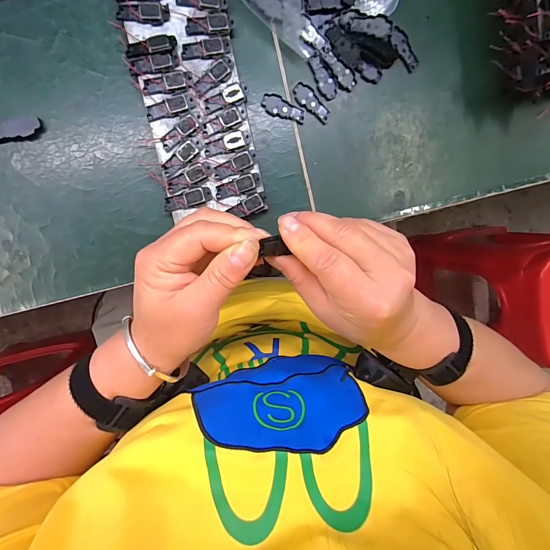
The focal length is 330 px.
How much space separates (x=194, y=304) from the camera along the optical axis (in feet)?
0.630

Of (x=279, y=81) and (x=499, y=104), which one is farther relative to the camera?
(x=499, y=104)

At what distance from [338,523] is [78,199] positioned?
29.7 centimetres

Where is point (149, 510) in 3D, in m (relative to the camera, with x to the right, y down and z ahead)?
(-0.071, 0.133, 0.183)

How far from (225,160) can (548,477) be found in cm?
33.0

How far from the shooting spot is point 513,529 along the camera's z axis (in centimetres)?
18.2

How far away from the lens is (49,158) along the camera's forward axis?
25.5 cm

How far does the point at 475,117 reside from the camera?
312 millimetres

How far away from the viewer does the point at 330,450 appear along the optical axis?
0.711ft

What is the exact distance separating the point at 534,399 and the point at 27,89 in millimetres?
485

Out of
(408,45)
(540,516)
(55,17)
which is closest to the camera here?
(540,516)

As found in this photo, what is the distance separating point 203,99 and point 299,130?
8.4 cm

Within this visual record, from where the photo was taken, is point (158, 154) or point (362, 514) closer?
point (362, 514)

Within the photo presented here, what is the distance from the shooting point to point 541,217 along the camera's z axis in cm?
118.3

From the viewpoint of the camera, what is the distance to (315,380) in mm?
258

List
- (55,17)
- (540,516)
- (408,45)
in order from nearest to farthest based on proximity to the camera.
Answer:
(540,516) → (55,17) → (408,45)

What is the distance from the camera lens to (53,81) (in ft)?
0.836

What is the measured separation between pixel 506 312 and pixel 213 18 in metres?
0.824

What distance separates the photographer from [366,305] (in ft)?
0.604

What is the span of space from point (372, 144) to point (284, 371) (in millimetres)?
216

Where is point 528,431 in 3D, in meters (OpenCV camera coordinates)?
(0.197, 0.122, 0.253)

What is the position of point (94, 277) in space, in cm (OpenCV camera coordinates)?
(-14.7, 0.2, 26.5)

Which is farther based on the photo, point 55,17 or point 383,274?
point 55,17
